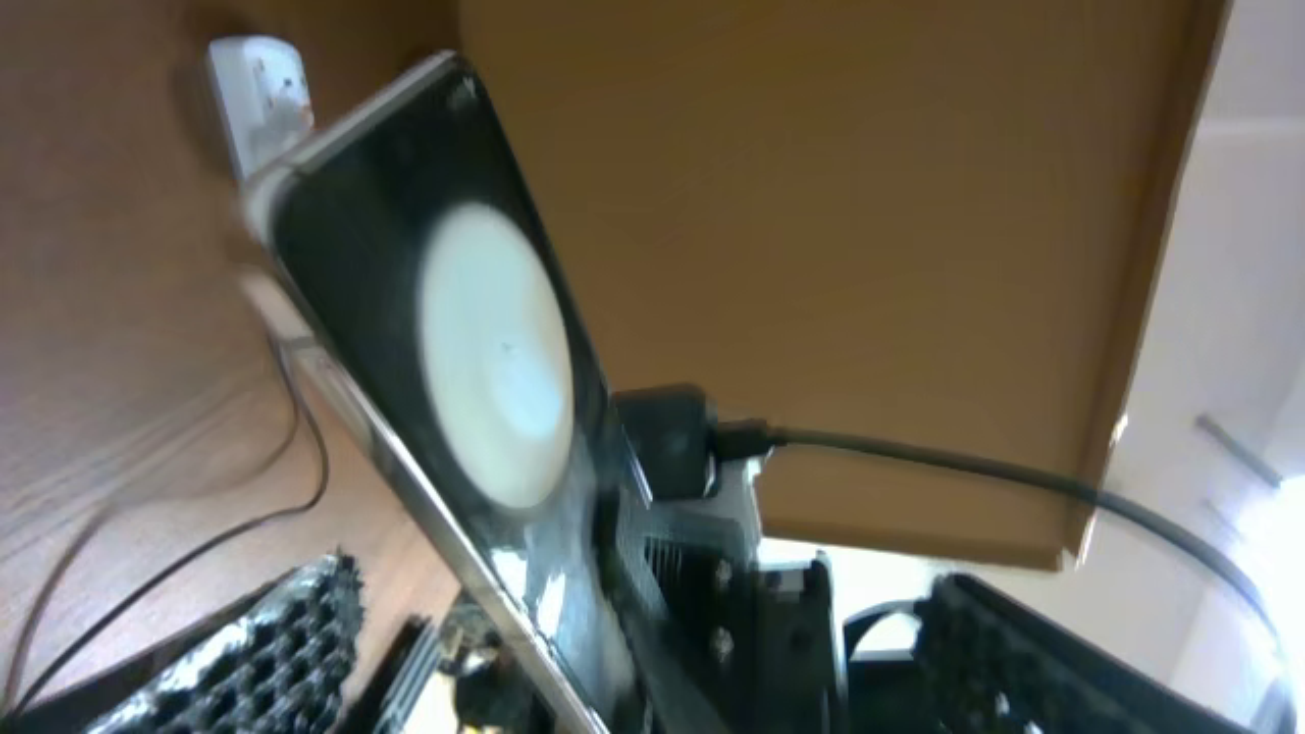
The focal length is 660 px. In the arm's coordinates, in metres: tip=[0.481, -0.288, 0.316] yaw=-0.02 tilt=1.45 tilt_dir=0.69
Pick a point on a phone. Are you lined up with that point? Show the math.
Phone: at (392, 217)
Spot straight below the gripper: left of the image
Offset right in the image ≈ -0.025 m, after correcting for the viewing angle (in raw pixels, the point is right of the landing spot)
Offset up in the image ≈ 0.050 m
Image right, in the arm's axes = (cos(yaw), sin(yaw)) = (cos(-0.02), sin(-0.02)) = (1.000, -0.020)
Image up, in the arm's axes = (-sin(yaw), cos(yaw)) = (0.020, 1.000)
Move = offset right × image right + offset up × image up = -0.025 × (1.000, -0.020) + 0.050 × (0.020, 1.000) = (-0.024, 0.051) m
Goal = tip + move = (0.481, -0.288) + (-0.024, 0.051) = (0.457, -0.237) m
Distance to move = √((-0.024)² + 0.051²) = 0.056 m
Lined up (within 0.02 m)? 0.056 ≥ 0.02, so no
